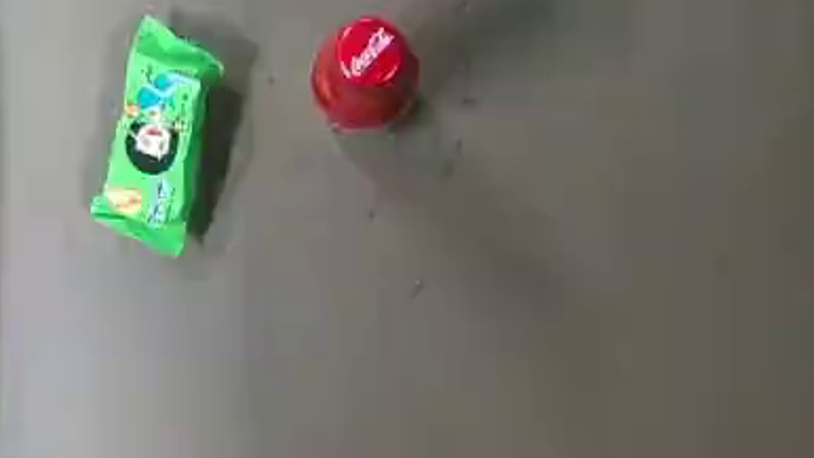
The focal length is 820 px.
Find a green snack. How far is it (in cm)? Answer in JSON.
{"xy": [146, 201], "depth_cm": 48.6}
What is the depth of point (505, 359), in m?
0.520
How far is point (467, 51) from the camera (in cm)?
48.9
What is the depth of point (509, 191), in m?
0.502
